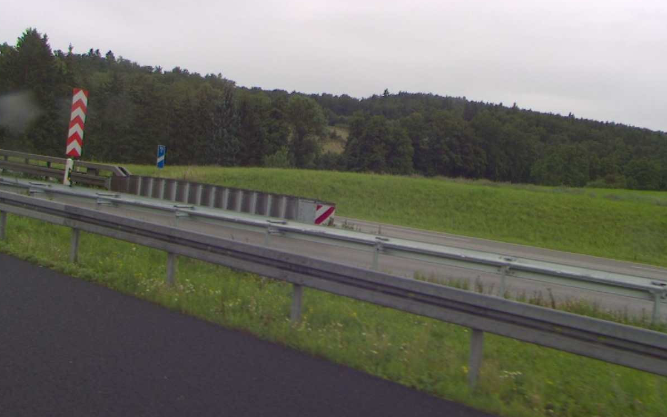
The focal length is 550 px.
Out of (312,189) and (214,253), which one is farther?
(312,189)

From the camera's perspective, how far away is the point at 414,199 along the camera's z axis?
3343 cm

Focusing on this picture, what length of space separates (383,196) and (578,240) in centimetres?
1164

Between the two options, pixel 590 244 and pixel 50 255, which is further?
pixel 590 244

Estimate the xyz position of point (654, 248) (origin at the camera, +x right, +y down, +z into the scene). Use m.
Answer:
(15.31, 1.79, 25.97)

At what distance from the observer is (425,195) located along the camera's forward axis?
110 ft

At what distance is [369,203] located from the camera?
33.3 meters

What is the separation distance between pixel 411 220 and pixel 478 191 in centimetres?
579

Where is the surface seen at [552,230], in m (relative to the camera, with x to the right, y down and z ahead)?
(11.39, 1.11, 28.43)

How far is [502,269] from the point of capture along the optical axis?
8410mm

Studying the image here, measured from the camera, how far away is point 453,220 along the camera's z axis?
30.2 metres

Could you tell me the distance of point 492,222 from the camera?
29.7m

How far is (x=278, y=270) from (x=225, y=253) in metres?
0.84

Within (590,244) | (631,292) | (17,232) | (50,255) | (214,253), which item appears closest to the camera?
(214,253)

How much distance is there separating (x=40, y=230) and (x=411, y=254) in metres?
6.69

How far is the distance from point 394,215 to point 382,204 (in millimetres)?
2091

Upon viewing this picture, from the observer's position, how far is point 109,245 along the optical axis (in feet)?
29.6

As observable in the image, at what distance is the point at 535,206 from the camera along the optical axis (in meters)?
31.2

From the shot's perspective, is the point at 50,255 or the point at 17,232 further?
the point at 17,232

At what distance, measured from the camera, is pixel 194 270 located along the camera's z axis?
8.92m

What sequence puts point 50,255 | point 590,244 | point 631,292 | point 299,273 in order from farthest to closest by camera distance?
point 590,244 → point 50,255 → point 631,292 → point 299,273

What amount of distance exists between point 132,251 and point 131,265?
55.0 inches

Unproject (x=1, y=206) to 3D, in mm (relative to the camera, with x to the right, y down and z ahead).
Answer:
(-5343, -42, 8946)
